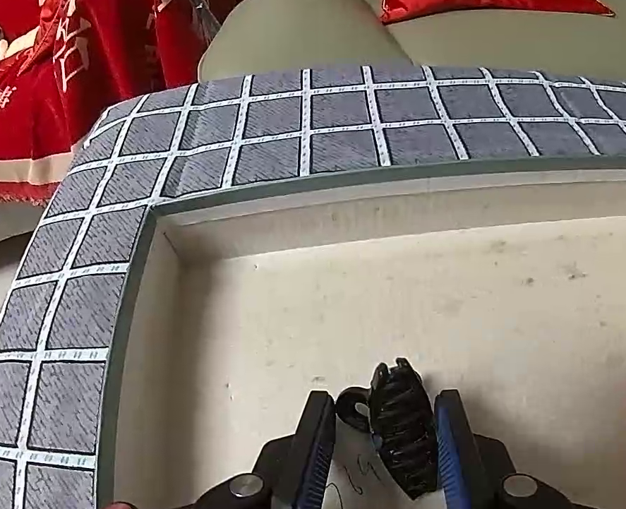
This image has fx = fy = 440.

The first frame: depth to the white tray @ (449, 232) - 17cm
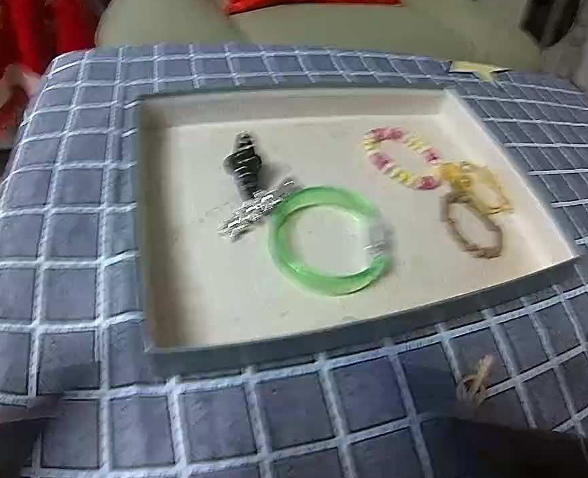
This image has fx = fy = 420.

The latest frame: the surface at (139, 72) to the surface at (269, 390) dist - 34cm
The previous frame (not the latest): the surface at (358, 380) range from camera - 14cm
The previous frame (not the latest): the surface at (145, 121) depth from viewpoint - 27cm
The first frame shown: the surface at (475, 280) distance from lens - 15cm
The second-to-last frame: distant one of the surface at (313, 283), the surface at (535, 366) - the surface at (313, 283)
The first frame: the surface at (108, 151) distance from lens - 25cm
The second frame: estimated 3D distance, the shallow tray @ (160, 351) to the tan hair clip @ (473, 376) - 18cm
